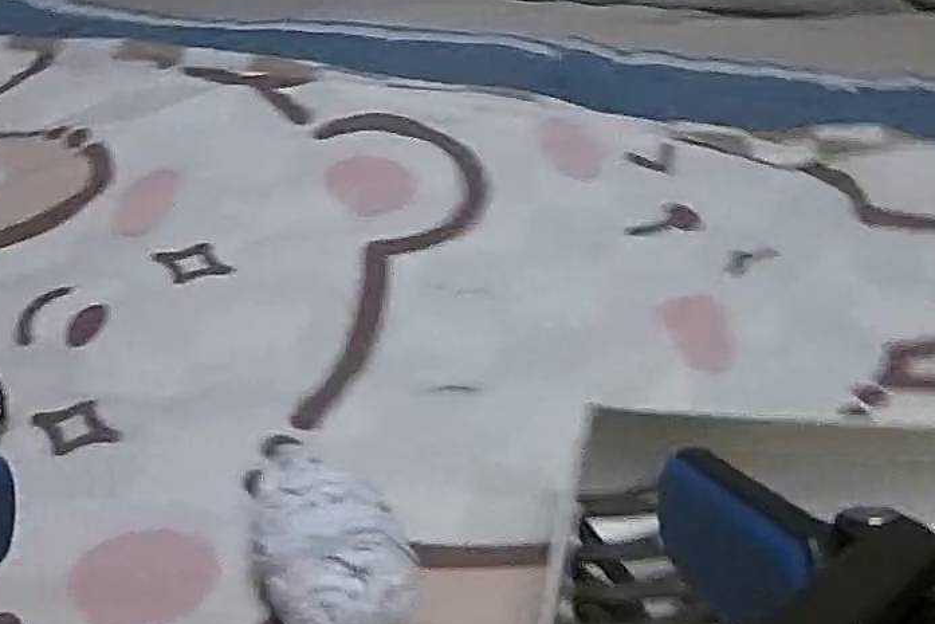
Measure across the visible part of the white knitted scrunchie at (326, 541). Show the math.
Real span ≈ 4.6 cm
Opposite edges: (264, 596), (402, 527)
Apparent span = √((402 − 264)² + (596 − 527)²) = 154 px
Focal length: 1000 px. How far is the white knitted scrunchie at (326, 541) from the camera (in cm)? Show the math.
Distance = focal length × real span ÷ apparent span = 1000 × 4.6 ÷ 154 = 29.9 cm
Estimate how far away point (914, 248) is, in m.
0.42
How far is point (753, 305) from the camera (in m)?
0.40
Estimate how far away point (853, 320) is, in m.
0.39
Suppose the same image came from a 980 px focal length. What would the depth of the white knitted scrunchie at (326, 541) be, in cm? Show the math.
Distance = focal length × real span ÷ apparent span = 980 × 4.6 ÷ 154 = 29.3 cm
